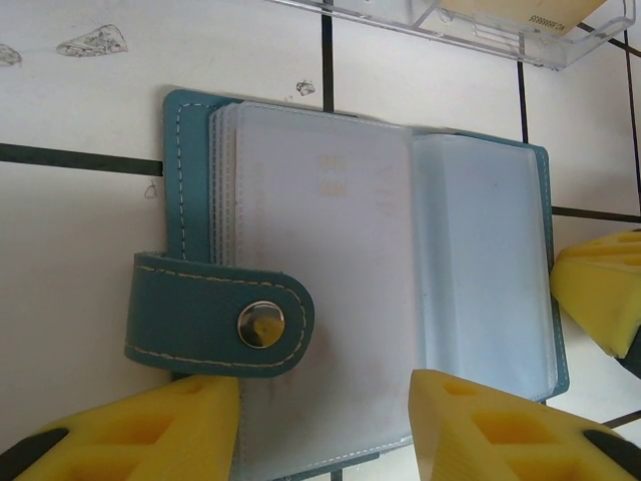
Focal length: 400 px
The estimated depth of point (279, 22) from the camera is 120mm.
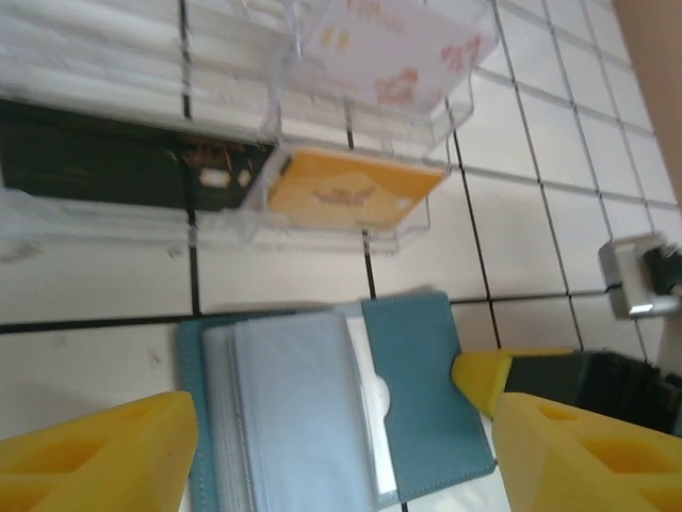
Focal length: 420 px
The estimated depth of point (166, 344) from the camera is 180mm.
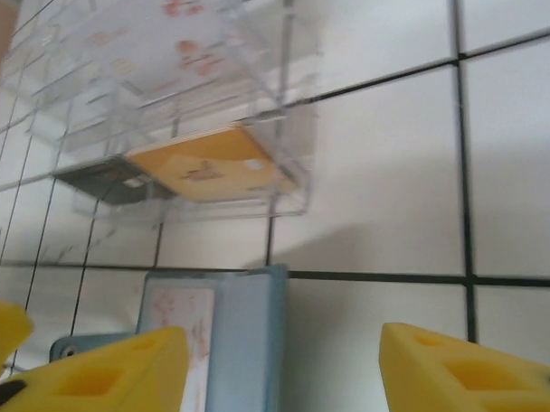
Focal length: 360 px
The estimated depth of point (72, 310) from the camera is 304mm.
